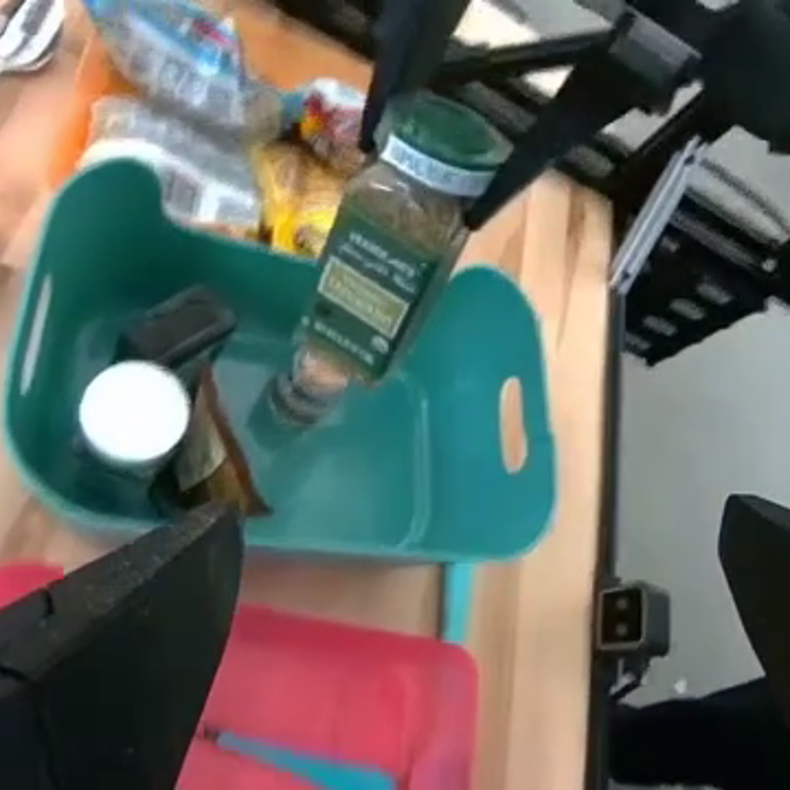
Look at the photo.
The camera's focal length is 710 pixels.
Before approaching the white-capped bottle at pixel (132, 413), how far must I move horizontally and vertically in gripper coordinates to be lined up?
The sideways and vertical offset from the gripper's axis to the white-capped bottle at pixel (132, 413) is 13.7 cm to the left and 5.5 cm down.
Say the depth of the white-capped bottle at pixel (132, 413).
Roughly 31.0 cm from the viewpoint.
